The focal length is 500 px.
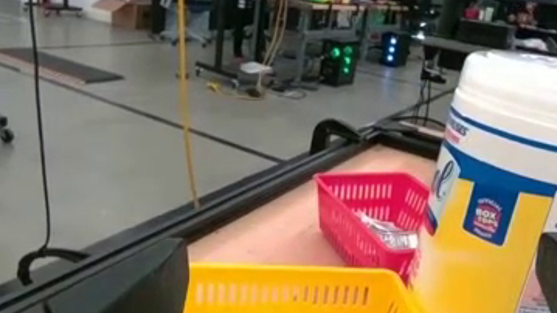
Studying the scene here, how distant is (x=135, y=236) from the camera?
0.44 meters

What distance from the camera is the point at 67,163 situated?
218.1 centimetres

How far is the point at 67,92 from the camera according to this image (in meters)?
3.15

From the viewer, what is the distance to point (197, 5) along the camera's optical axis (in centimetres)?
430.5

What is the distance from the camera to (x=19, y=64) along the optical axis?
3.61 metres

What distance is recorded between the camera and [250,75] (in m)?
3.63

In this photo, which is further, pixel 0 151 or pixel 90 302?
pixel 0 151

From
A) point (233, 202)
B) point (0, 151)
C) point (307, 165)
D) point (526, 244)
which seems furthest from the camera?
point (0, 151)

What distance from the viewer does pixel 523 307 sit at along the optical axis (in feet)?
0.87

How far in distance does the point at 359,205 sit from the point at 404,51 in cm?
429.8

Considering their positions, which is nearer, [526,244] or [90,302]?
[90,302]

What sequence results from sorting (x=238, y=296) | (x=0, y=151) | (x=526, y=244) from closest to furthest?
(x=526, y=244), (x=238, y=296), (x=0, y=151)

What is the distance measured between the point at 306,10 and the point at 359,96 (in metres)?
0.75

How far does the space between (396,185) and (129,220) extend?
1428 mm

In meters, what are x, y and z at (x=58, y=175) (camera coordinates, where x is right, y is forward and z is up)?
(-0.873, 2.057, -0.078)

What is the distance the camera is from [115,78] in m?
3.50

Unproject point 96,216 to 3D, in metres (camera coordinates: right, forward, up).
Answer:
(-0.630, 1.794, -0.210)

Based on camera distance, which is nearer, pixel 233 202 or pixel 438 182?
pixel 438 182

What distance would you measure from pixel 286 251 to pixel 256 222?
0.06m

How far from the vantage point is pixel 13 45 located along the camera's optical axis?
12.391 feet

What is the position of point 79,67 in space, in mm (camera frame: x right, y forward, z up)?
(-1366, 3575, 615)

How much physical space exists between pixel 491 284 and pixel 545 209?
0.05 m

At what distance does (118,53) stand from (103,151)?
1.88 meters
